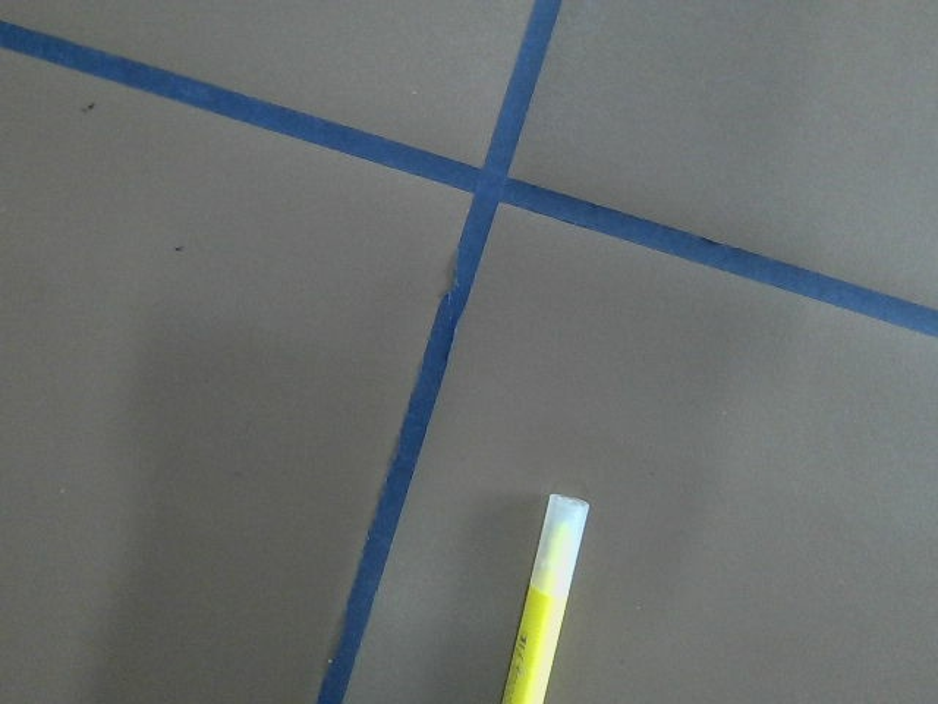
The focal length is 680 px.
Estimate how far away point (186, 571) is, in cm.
27.0
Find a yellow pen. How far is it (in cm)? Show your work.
Pixel: (562, 534)
Opposite edges: (527, 598), (564, 606)
Size in pixels = √((564 - 527)² + (606 - 598)²) = 38 px
True size ≈ 1.5 cm
Distance from the camera = focal length · true size / size in pixels = 680 · 1.5 / 38 = 26.8 cm
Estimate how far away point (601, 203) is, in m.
0.267
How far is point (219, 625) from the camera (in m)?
0.271
